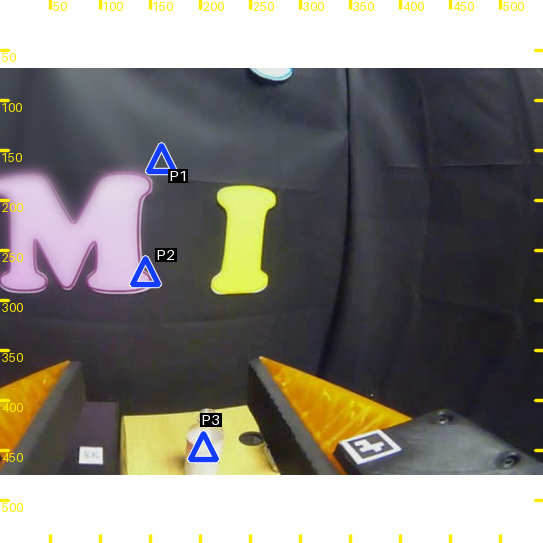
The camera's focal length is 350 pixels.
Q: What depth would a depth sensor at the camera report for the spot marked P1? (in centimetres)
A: about 77.4 centimetres
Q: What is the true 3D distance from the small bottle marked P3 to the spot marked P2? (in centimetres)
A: about 50.8 centimetres
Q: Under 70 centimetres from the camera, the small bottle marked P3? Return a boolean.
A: true
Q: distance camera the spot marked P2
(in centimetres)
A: about 82.0 centimetres
